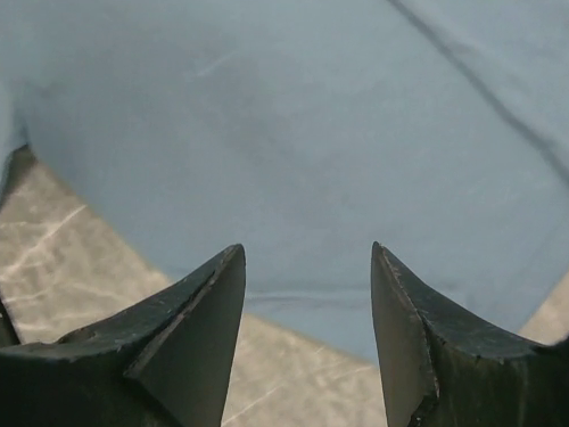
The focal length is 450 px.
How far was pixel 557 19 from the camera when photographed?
35.2 cm

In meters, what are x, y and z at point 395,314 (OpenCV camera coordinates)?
(0.024, 0.022, 0.095)

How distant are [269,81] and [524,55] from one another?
21.2 cm

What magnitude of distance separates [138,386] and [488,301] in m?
0.327

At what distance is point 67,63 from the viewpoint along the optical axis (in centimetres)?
39.0

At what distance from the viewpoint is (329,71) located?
36.5 centimetres

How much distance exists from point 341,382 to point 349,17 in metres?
0.295

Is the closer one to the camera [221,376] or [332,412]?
[221,376]

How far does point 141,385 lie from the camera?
0.069m

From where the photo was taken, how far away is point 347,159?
14.08 inches

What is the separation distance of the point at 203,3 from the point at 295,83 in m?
0.107

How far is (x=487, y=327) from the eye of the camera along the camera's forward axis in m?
0.081

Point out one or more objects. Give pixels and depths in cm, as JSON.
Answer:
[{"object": "hem", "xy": [315, 311], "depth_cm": 35.0}]

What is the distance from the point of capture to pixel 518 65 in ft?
1.148

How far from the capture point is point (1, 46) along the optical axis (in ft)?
1.304

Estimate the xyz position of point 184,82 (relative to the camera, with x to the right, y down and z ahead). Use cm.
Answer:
(-8.2, -10.9, 37.7)

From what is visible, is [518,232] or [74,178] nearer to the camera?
[518,232]

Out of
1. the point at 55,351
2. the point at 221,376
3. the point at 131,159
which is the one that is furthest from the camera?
the point at 131,159
